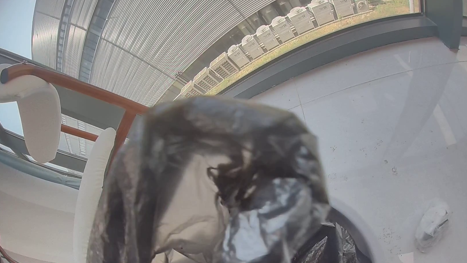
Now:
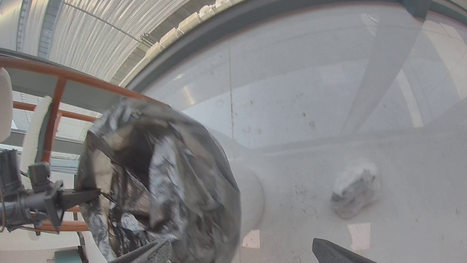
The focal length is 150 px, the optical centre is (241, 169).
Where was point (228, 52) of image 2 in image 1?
[296, 96]
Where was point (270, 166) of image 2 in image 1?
[359, 212]
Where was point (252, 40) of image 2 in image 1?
[320, 85]
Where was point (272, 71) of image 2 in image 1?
[349, 118]
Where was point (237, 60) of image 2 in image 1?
[310, 105]
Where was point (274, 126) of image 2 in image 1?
[360, 173]
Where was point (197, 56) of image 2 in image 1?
[261, 98]
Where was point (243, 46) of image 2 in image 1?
[312, 91]
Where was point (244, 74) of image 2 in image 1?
[320, 120]
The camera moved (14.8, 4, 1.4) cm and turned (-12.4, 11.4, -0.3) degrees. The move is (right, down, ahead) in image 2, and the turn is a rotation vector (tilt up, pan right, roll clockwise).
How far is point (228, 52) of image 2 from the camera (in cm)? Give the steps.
Match in image 1: (296, 96)
Lens distortion: too large to triangulate
Depth ≈ 42.2 cm
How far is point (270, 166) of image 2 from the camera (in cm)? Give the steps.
Match in image 1: (359, 212)
Lens distortion: too large to triangulate
Depth ≈ 33.7 cm
